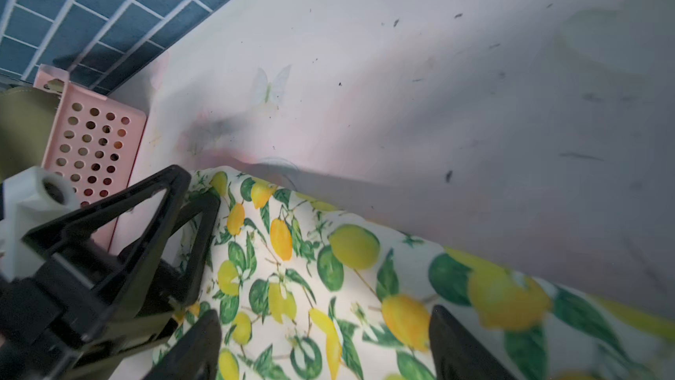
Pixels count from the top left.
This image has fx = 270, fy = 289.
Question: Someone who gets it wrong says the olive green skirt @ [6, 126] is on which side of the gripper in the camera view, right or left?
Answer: right

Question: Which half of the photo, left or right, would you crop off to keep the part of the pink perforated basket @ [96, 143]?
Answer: right

